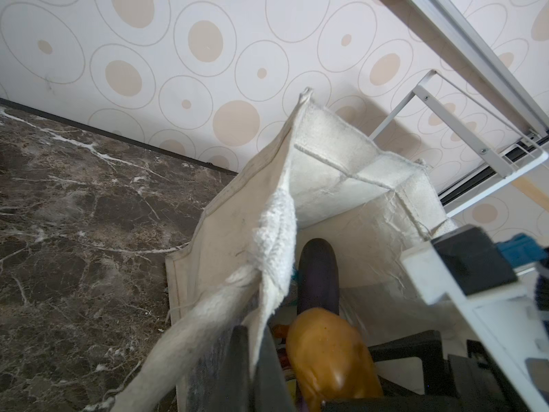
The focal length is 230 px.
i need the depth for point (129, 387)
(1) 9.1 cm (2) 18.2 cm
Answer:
(1)
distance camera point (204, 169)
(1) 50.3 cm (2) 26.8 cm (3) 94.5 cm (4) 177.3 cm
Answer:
(1)
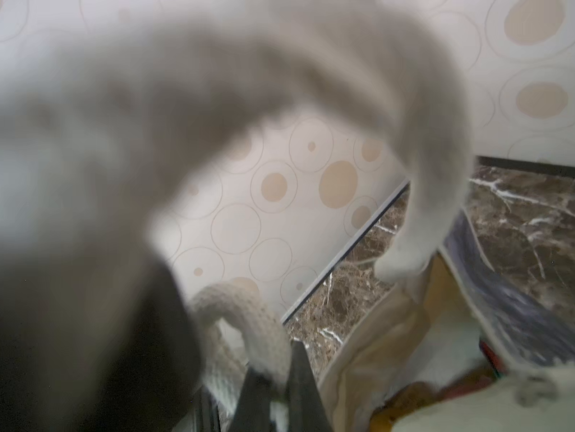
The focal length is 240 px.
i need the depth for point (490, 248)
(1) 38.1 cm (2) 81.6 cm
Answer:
(1)
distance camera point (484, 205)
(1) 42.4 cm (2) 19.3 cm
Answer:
(1)
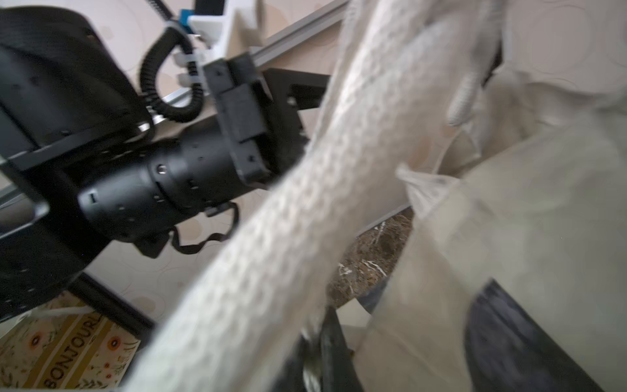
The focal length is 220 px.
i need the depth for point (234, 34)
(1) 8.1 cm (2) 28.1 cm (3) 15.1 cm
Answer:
(3)
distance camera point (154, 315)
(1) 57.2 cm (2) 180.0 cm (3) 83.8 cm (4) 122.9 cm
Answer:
(1)
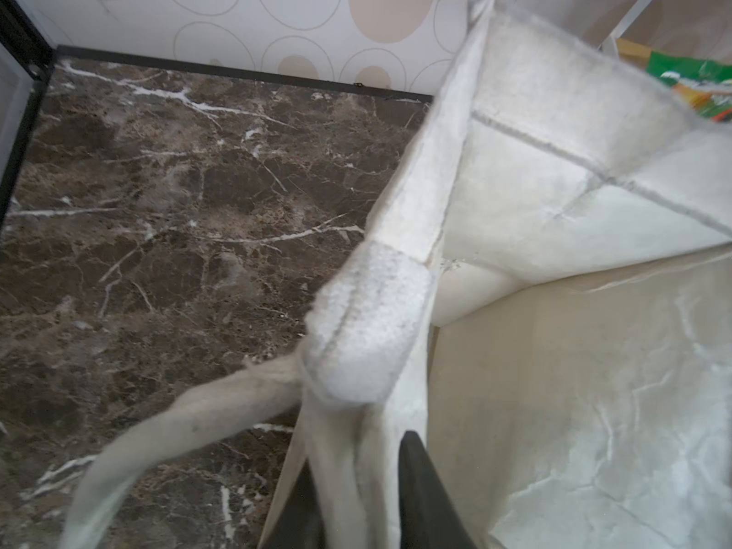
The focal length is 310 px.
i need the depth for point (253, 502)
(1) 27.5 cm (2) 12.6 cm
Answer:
(1)
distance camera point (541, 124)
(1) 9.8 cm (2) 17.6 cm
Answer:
(1)
